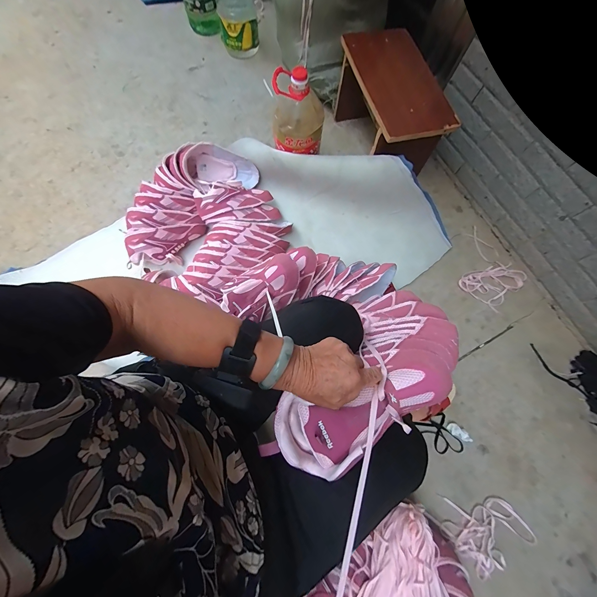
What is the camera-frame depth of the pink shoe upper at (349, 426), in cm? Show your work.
Edges: (290, 464), (455, 354)
Actual span across the view ≈ 26.3 cm
Span in the image = √((455 - 290)² + (464 - 354)²) = 198 px
Focal length ≈ 260 px
Distance from the camera = focal length · actual span / span in the image = 260 · 26.3 / 198 = 34.5 cm
